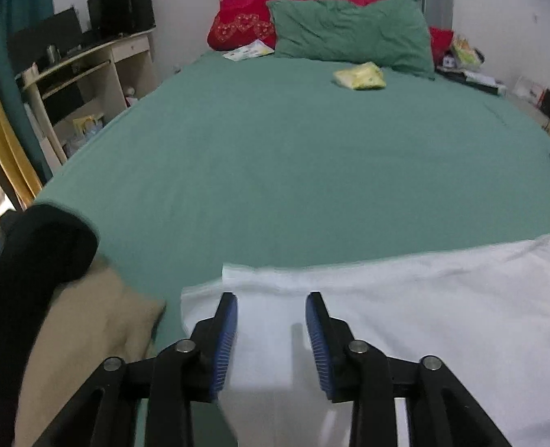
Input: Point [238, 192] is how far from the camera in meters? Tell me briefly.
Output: Point [238, 192] has a depth from the camera of 0.262 m.
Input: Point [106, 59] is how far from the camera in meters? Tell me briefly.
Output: Point [106, 59] has a depth from the camera of 0.917 m.
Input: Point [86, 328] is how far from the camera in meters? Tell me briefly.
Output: Point [86, 328] has a depth from the camera of 0.107 m.
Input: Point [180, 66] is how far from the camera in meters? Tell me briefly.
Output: Point [180, 66] has a depth from the camera of 1.397 m.
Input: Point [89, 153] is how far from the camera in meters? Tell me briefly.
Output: Point [89, 153] has a depth from the camera of 0.382 m.
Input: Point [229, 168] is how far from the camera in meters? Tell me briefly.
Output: Point [229, 168] has a depth from the camera of 0.294 m.
